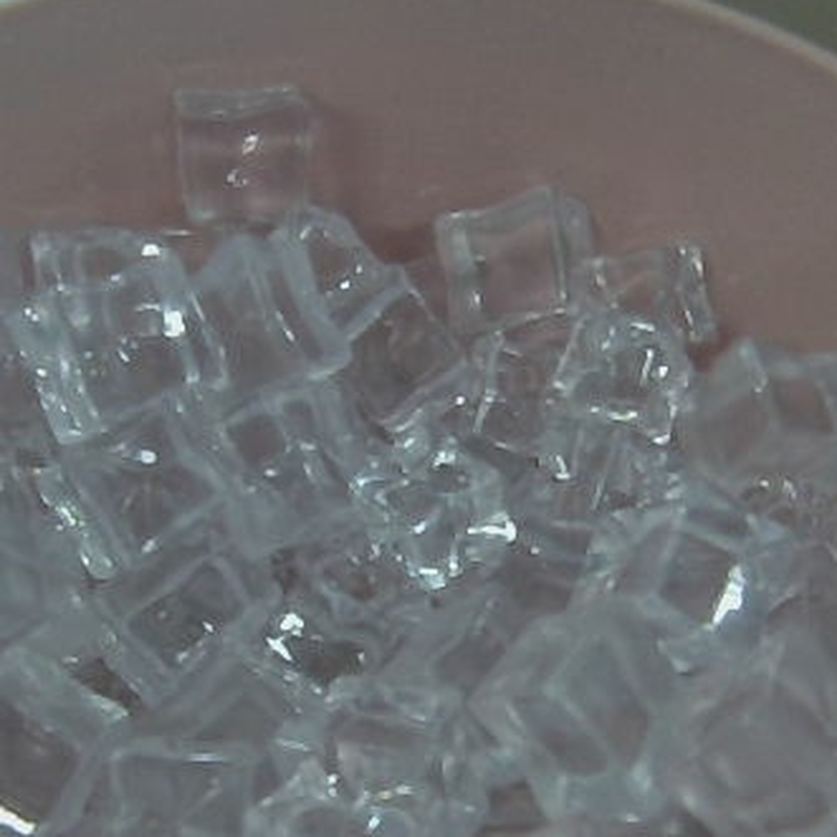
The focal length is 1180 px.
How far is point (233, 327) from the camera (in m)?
0.19
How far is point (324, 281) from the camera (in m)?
0.20
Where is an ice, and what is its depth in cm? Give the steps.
Pixel: (244, 137)
Endpoints: (177, 158), (309, 151)
Apparent size = √((309 − 177)² + (158 − 151)²) = 132 px
Physical size ≈ 2.4 cm
Depth = focal length × physical size / apparent size = 1180 × 2.4 / 132 = 21.5 cm
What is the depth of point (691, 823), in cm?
14.5
